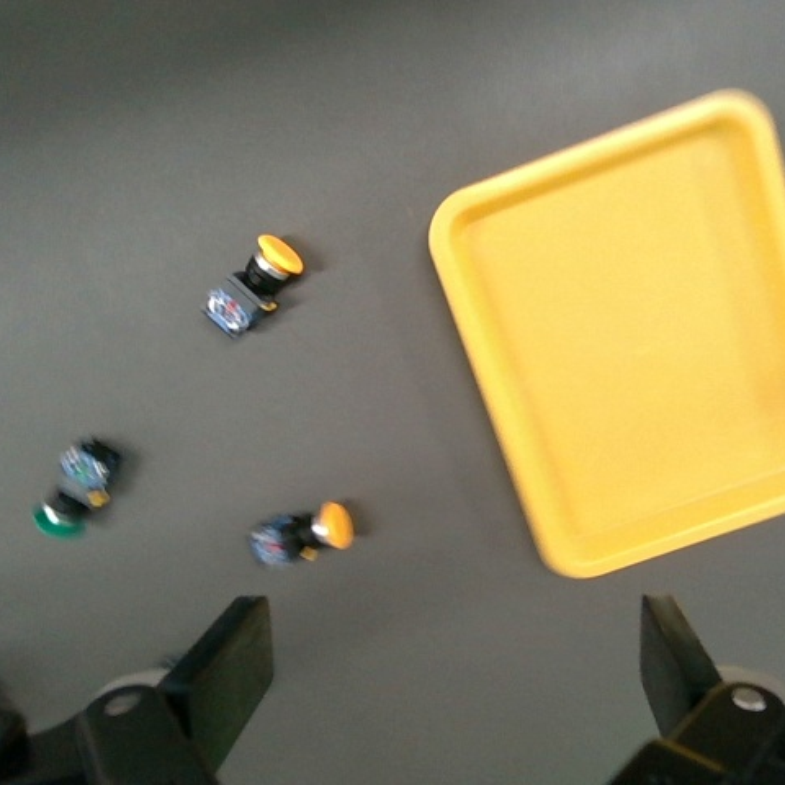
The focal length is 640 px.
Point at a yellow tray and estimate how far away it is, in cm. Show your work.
Position in the image: (628, 285)
Endpoints: (585, 142), (726, 531)
Size in the image = √((726 - 585)² + (531 - 142)²) = 414 px
True size ≈ 33.4 cm
Distance = focal length × true size / size in the image = 640 × 33.4 / 414 = 51.6 cm
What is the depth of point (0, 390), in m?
0.52
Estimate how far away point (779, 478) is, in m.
0.54
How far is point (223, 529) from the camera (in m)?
0.55
